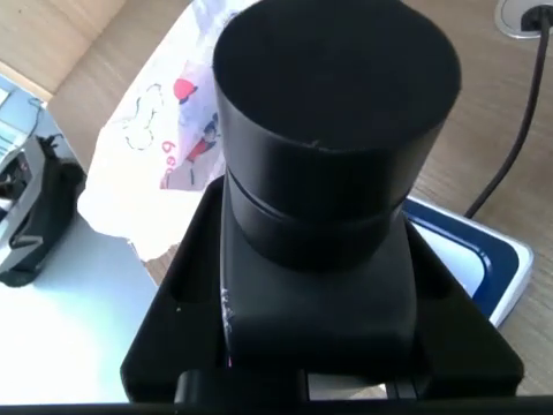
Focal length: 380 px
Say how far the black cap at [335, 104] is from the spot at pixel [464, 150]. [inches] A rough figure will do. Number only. 11
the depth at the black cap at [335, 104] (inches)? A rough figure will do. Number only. 2
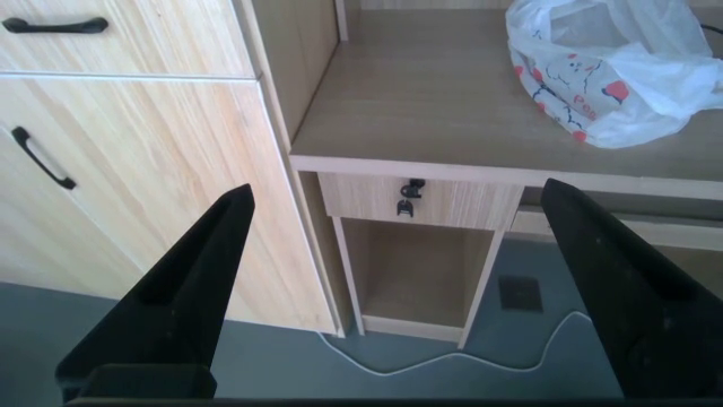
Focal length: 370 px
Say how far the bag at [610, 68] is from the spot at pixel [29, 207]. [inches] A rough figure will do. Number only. 40
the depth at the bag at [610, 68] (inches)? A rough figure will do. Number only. 17
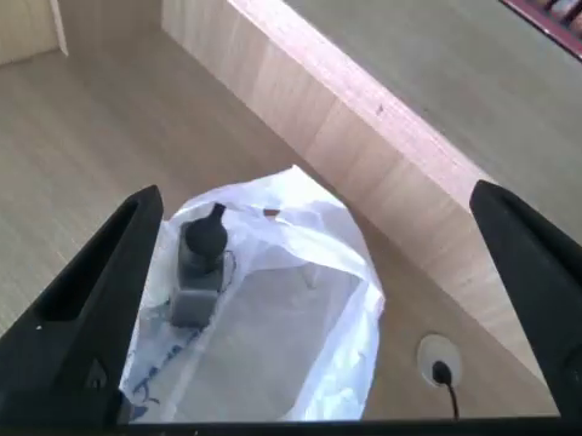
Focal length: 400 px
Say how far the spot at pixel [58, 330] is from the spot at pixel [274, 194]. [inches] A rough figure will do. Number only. 11
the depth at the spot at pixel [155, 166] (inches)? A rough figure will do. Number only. 18
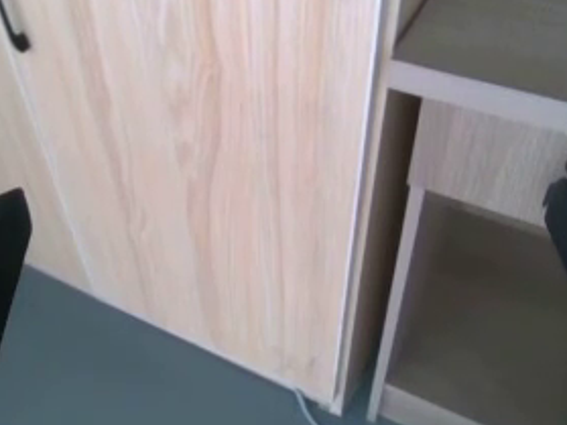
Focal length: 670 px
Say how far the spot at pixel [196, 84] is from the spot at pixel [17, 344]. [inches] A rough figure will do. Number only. 27
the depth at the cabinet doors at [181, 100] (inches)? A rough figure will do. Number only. 27
